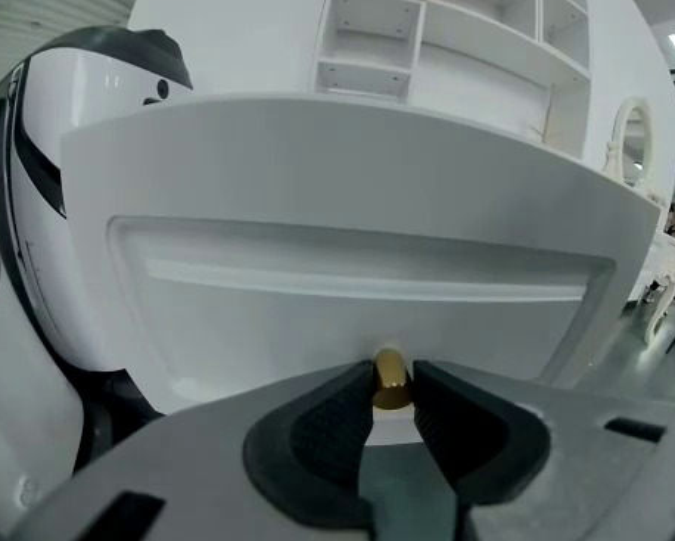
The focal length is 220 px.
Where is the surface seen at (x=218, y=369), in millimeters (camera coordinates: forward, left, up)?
(148, 85, -69)

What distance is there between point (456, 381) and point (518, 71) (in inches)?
46.25

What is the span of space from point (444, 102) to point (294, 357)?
971 mm

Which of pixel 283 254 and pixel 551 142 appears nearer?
pixel 283 254

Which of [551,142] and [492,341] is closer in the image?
[492,341]

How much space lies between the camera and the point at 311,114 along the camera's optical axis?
0.291 feet

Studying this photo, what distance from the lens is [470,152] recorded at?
8.3 cm

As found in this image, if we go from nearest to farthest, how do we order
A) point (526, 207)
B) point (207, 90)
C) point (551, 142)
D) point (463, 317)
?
1. point (526, 207)
2. point (463, 317)
3. point (551, 142)
4. point (207, 90)

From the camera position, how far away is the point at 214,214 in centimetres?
11.1

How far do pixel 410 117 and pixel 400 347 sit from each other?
121mm

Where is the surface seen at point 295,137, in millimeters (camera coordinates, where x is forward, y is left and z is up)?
(94, 21, 60)

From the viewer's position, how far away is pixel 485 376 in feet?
0.252

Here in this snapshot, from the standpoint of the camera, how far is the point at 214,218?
0.370 feet

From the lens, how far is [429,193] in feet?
0.304

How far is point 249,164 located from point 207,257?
5.8cm

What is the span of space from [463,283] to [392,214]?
0.055 m

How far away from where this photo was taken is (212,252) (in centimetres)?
12.1

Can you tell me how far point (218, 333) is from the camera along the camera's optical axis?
13.6 centimetres

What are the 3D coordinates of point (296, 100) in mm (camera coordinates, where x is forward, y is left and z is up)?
(86, 22, 75)

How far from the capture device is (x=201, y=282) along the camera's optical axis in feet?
0.413

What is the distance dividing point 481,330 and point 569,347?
0.299ft

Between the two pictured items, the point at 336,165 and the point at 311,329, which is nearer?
the point at 336,165

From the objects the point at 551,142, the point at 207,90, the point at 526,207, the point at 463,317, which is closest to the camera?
the point at 526,207
